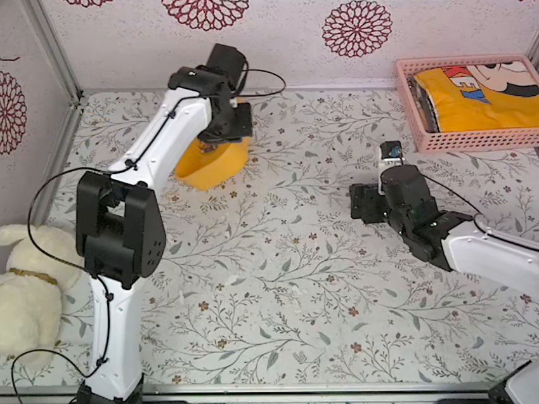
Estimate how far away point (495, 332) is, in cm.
85.1
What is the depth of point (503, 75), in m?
1.182
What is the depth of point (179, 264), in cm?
93.8
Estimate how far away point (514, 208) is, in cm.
102.1
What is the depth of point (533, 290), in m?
0.534
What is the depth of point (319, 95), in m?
1.243
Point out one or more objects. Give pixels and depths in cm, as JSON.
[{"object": "yellow cartoon folded shirt", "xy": [481, 97], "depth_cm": 112.0}, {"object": "pink plastic basket", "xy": [426, 141], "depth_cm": 107.0}]
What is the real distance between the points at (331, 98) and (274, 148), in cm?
22.4
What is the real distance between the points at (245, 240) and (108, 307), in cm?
40.2
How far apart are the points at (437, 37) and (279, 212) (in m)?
0.588
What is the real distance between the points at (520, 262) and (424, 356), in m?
0.378
